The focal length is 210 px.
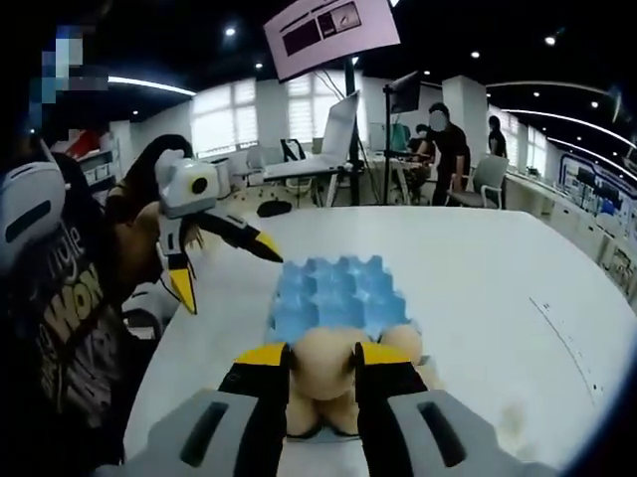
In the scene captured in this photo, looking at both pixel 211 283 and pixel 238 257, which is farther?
pixel 238 257

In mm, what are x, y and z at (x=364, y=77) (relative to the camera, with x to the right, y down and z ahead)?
(847, -3321, 3096)

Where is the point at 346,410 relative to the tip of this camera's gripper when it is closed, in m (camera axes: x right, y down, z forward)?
(0.006, 0.056, -0.019)

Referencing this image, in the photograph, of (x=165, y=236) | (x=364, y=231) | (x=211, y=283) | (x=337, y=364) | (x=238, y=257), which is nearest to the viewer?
(x=337, y=364)

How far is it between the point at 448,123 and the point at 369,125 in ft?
7.485

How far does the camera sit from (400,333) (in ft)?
0.520

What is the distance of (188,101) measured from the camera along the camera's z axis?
3.078m

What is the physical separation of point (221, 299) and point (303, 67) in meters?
0.822

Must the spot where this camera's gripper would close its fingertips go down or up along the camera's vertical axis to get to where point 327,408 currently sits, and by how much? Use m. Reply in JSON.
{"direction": "down", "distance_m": 0.058}

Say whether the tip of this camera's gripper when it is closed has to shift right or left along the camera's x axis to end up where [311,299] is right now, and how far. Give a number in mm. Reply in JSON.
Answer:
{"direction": "left", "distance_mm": 23}

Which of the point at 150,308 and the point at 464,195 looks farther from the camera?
the point at 464,195

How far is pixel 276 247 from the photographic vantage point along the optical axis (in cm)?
27.7

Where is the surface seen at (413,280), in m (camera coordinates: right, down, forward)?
(0.140, 0.054, 0.297)

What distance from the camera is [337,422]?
0.344 feet

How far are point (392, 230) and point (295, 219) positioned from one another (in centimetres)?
24.5

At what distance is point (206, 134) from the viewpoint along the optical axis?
11.420 ft

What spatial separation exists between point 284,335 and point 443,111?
7.248 feet

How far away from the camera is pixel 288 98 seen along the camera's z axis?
336.0 cm

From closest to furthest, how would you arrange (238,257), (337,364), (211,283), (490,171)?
1. (337,364)
2. (211,283)
3. (238,257)
4. (490,171)

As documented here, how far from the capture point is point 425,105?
10.603ft

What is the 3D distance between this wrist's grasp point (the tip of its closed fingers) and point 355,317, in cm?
8.2

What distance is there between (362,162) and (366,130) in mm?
3614

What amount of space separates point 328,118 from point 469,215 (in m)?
0.663

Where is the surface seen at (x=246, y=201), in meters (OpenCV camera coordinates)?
(-1.263, -0.742, 3.323)

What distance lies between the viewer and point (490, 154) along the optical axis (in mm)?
1538

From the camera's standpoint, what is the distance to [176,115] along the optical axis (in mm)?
3160

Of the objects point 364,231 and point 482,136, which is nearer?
point 364,231
